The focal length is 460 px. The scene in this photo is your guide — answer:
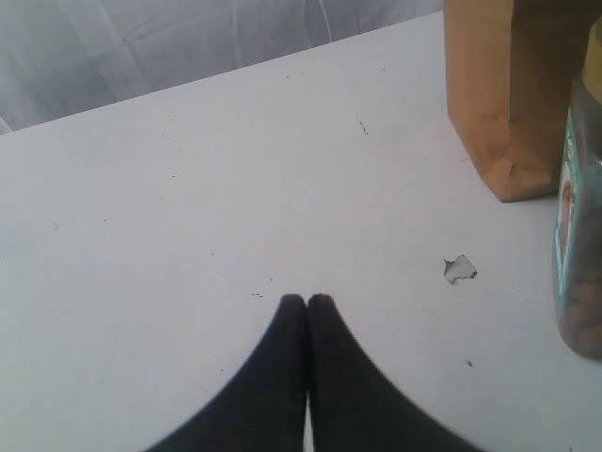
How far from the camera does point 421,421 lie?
0.066 metres

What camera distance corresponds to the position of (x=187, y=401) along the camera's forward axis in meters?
0.274

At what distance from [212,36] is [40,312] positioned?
49.6cm

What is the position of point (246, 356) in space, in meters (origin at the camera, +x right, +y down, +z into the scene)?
(-0.033, 0.094, 0.289)

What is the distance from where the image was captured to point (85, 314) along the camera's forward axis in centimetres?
35.4

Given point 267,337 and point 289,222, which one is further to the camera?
point 289,222

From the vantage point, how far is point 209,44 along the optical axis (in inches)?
28.56

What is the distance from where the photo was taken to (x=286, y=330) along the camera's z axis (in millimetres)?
95

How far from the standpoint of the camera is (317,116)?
524 millimetres

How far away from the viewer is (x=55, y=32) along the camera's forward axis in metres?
0.693

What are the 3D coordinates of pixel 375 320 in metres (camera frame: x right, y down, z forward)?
(0.047, 0.072, 0.288)

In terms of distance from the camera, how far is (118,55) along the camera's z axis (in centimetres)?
72.2

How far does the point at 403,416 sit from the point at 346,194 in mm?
332

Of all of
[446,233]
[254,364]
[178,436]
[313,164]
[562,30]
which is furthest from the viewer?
[313,164]

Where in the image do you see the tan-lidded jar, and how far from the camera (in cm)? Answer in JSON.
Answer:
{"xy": [578, 234], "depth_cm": 19.7}

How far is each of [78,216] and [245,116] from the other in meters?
0.220

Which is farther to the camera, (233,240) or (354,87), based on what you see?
(354,87)

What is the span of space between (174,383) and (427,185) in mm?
241
